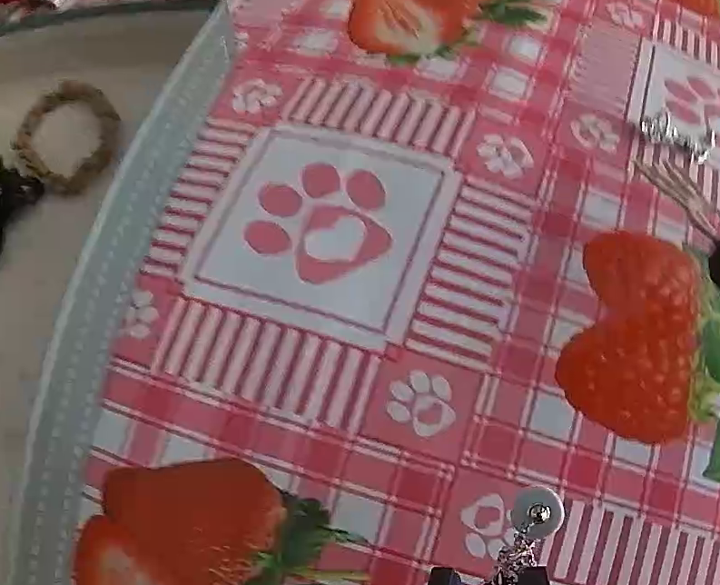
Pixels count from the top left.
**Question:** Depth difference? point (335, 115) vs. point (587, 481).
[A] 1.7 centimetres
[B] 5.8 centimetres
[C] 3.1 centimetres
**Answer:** [B] 5.8 centimetres

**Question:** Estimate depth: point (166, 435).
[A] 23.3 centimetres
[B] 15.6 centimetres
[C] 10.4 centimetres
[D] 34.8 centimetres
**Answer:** [B] 15.6 centimetres

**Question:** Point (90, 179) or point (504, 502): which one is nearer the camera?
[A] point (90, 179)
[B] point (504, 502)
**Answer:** [B] point (504, 502)

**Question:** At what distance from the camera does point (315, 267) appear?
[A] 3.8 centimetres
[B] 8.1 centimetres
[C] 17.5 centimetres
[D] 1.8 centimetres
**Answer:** [C] 17.5 centimetres

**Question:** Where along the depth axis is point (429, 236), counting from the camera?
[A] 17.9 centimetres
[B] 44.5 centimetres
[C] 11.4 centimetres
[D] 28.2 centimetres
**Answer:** [A] 17.9 centimetres

